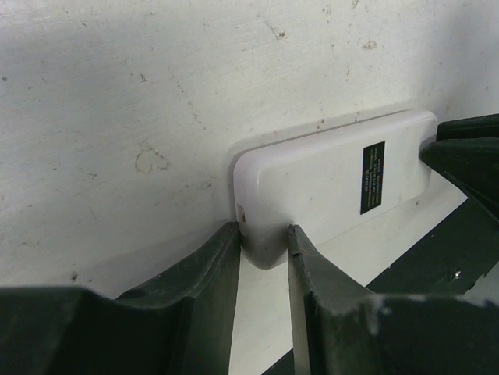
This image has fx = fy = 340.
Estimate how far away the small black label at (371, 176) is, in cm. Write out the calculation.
True size ≈ 3.5 cm
Edges: (370, 209), (374, 144)
Size in pixels = √((374 − 370)² + (209 − 144)²) = 65 px
Distance = focal length × true size ÷ size in pixels = 340 × 3.5 ÷ 65 = 18.3 cm
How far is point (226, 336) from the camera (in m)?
0.109
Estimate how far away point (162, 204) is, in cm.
13.0
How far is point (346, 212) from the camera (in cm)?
17.0
